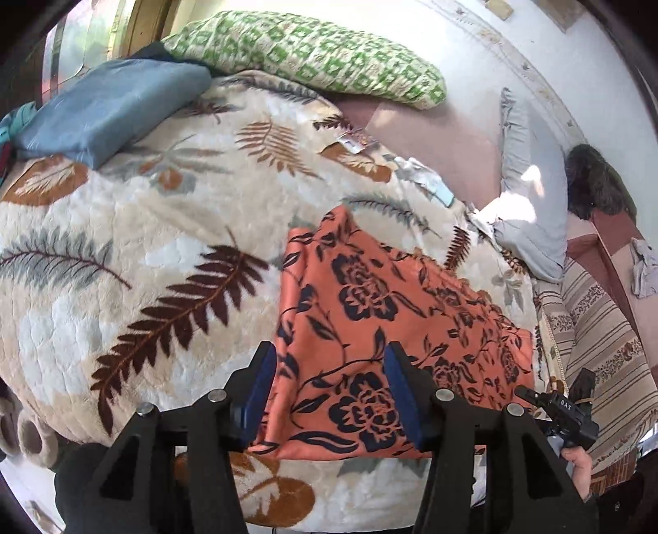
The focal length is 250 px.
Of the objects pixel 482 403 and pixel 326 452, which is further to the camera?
pixel 482 403

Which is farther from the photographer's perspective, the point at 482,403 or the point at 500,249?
the point at 500,249

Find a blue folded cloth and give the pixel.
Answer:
(107, 107)

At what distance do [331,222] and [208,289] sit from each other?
0.145 metres

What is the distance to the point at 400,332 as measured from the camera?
24.4cm

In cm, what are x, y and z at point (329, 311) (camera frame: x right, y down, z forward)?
(0.1, 2.5, 21.3)

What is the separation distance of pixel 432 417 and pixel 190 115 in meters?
0.480

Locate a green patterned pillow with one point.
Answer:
(313, 54)

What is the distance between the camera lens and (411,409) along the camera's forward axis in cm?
7.4

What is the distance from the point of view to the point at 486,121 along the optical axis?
0.656m

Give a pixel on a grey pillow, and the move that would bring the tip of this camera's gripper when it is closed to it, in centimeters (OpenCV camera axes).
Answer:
(530,185), offset (54.8, -29.8, 35.1)

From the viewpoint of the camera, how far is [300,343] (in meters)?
0.187

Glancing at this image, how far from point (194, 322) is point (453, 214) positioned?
58.7 cm

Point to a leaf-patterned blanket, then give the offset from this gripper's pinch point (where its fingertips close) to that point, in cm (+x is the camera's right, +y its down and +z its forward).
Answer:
(123, 255), offset (-18.5, -5.9, 4.2)

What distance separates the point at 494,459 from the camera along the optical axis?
5.2 centimetres

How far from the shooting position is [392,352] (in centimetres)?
10.6

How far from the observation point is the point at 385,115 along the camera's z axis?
1.693 ft

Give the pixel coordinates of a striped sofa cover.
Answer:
(596, 329)

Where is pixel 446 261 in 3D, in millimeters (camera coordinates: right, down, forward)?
(216, -39, 428)

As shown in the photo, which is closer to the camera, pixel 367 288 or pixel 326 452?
pixel 326 452

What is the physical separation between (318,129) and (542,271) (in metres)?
0.736

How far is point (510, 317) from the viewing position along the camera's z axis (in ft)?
1.530
